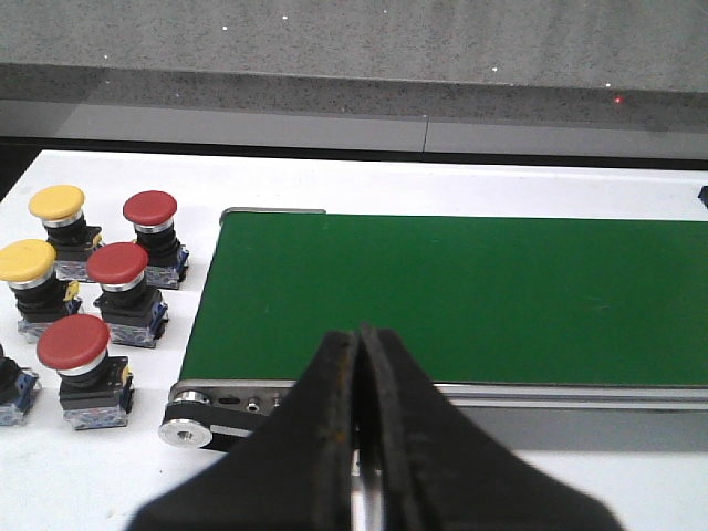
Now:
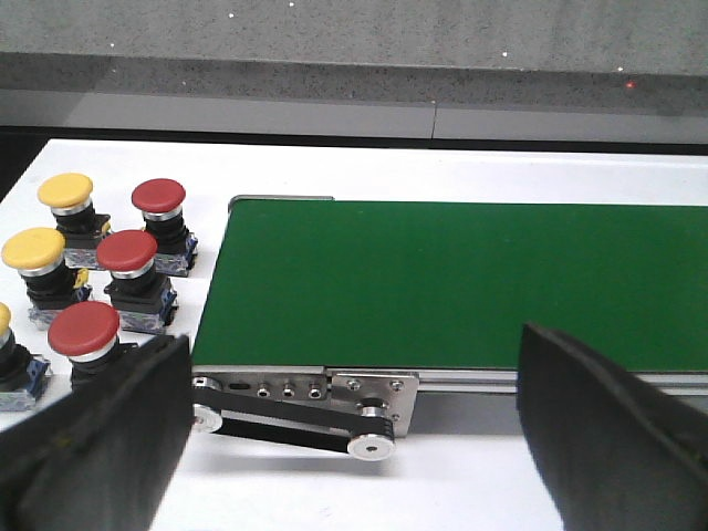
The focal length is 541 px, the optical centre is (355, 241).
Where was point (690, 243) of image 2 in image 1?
[678, 258]
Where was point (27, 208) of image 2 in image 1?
[18, 219]
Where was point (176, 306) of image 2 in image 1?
[166, 319]
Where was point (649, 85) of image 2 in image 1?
[637, 101]
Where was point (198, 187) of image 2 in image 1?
[191, 199]
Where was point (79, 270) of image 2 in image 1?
[69, 282]
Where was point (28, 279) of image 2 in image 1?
[17, 291]
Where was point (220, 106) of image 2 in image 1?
[213, 118]
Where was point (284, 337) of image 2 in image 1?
[275, 351]
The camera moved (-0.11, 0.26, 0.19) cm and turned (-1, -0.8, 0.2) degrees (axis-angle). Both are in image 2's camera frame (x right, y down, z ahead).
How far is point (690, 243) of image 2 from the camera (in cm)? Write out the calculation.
Same point in image 1: (678, 258)
Lens distortion: small
With the camera's turn undone = (678, 258) rotated by (1, 0.8, -0.2) degrees = (688, 248)
Shift in y = 248 − 243 = 5 px, too small to triangulate
Depth ≈ 38.5 cm
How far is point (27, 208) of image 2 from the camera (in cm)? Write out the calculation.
Same point in image 1: (18, 219)
Lens distortion: small
With the camera's turn undone = (18, 219) rotated by (1, 0.8, -0.2) degrees = (28, 211)
Shift in y = 211 − 208 = 3 px, too small to triangulate
Depth ≈ 50.0 cm
